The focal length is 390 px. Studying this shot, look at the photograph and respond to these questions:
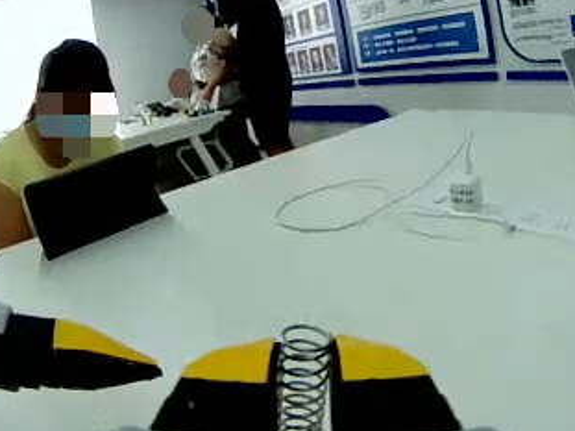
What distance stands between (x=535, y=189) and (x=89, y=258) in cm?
62.5

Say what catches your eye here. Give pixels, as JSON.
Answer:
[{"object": "small wire spring", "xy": [302, 385]}]

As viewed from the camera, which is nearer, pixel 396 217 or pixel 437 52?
pixel 396 217

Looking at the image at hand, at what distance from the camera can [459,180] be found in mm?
427

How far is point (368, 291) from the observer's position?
338 millimetres

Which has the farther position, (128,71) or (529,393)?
(128,71)

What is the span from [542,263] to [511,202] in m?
0.148

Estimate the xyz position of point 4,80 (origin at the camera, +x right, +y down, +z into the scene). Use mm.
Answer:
(-3249, -1368, 3354)

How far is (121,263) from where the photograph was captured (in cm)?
48.2

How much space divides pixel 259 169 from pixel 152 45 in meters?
4.198

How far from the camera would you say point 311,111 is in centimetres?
351.3

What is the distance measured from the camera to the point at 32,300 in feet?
1.324

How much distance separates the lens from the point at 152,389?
10.26 inches

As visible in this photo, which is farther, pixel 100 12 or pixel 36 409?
pixel 100 12

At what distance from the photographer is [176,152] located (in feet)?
7.519

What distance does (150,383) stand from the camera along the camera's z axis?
0.874 ft

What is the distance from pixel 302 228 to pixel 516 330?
30.0 cm

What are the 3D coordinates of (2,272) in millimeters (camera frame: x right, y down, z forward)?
(-448, 109, 491)
